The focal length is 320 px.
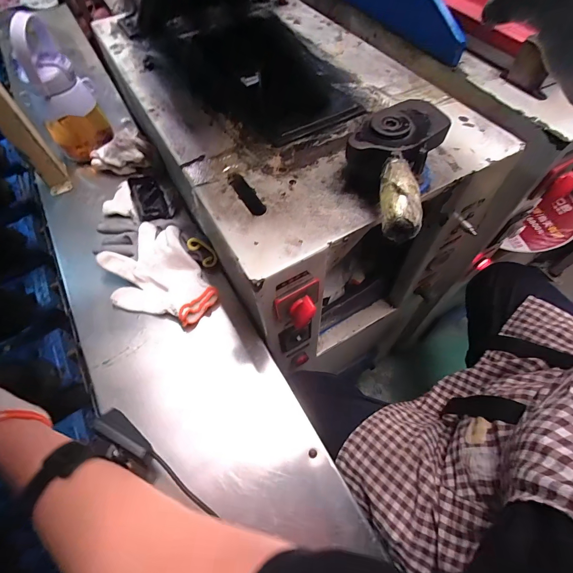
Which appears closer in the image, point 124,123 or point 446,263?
point 446,263

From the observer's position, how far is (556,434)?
0.241 meters

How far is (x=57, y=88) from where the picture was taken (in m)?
0.565

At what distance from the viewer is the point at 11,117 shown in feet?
1.724

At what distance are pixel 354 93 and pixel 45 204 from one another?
23.58 inches

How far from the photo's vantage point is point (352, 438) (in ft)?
1.688

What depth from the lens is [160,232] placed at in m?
0.525

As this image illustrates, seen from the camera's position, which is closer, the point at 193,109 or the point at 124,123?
the point at 193,109

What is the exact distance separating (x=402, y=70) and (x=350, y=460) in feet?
2.038

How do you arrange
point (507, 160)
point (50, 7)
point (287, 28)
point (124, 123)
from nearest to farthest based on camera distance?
point (507, 160) → point (287, 28) → point (124, 123) → point (50, 7)

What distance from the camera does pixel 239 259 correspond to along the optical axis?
343 millimetres

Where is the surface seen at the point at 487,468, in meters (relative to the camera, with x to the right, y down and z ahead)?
(0.246, 0.223, 0.398)

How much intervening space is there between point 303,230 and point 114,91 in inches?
30.93

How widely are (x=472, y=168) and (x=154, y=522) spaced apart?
492 millimetres

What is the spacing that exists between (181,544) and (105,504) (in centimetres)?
7.2

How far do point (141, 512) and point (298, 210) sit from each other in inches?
12.67

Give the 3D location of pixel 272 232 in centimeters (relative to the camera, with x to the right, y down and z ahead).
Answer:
(-1.5, -6.0, 36.1)

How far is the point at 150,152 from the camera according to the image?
0.631 m

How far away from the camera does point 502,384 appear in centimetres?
48.6

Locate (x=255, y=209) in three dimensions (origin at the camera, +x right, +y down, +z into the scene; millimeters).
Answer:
(-37, -90, 379)

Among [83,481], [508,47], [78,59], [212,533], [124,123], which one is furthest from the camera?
[78,59]

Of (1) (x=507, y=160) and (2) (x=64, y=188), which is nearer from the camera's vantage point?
(1) (x=507, y=160)

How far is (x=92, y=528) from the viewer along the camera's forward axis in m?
0.241
